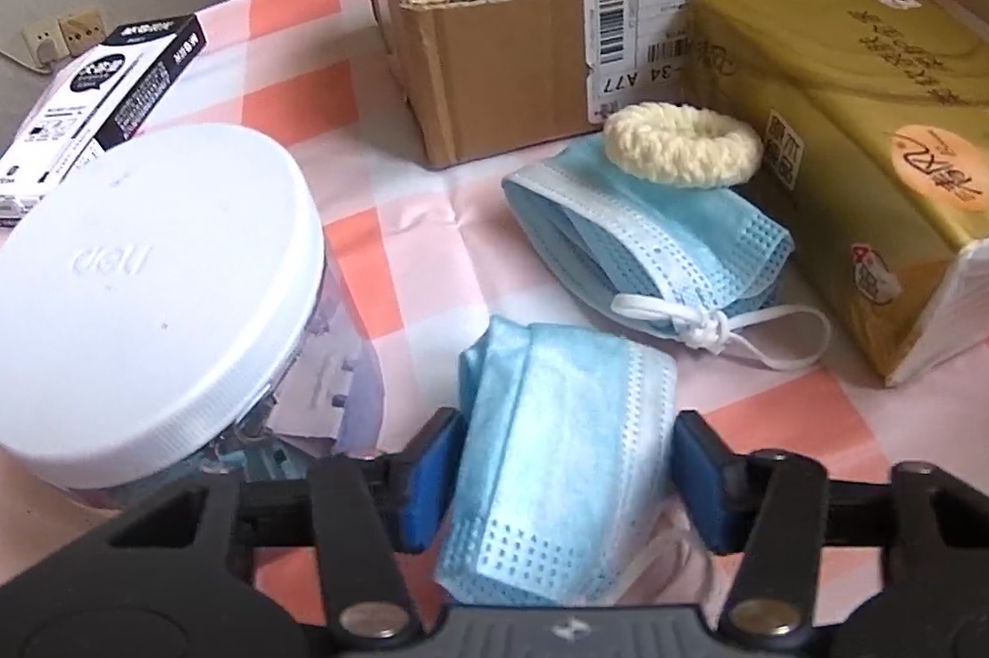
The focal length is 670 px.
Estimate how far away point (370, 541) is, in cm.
7.4
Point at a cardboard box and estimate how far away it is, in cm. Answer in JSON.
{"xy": [495, 76], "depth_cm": 21.4}
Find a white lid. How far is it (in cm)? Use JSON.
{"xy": [153, 292], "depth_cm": 11.5}
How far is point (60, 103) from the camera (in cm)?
26.4
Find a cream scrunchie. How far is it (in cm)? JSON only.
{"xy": [669, 143], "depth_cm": 17.6}
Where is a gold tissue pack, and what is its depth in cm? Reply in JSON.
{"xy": [936, 188], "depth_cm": 14.1}
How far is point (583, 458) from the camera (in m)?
0.122
